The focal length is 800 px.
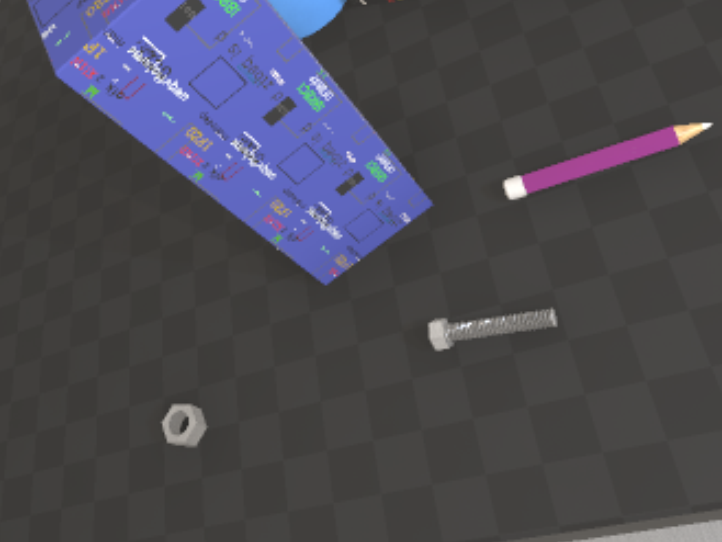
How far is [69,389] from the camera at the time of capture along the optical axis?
468 millimetres

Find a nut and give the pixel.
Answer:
(176, 420)

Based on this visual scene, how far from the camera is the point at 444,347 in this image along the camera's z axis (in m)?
0.38

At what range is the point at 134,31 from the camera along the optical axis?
9.93 inches

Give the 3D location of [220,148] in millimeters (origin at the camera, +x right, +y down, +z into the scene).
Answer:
(-56, -49, 311)

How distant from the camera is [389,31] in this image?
0.47 metres

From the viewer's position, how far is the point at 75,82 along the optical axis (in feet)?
0.84

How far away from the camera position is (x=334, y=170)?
35.5 centimetres

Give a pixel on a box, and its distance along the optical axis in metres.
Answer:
(213, 77), 0.283 metres

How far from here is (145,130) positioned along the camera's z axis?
0.29 m

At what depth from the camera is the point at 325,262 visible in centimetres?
40.5
